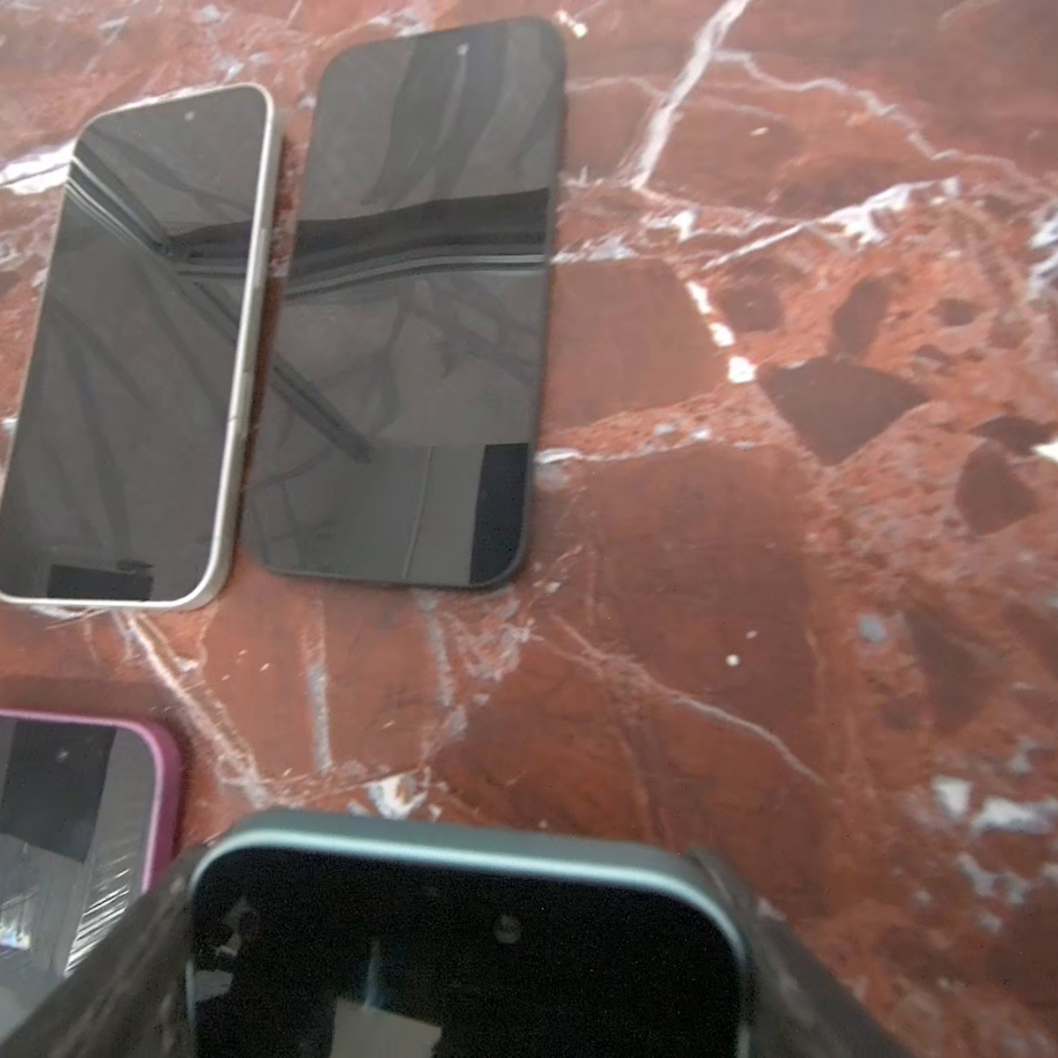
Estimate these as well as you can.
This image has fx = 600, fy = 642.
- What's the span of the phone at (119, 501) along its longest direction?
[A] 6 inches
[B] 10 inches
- [A]
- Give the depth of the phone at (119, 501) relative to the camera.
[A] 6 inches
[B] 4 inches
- [A]
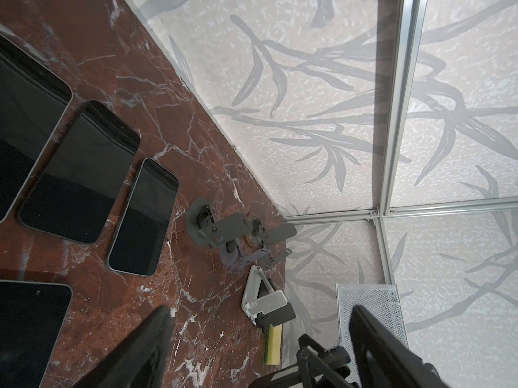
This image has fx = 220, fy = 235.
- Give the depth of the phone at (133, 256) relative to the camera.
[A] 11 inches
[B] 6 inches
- [A]
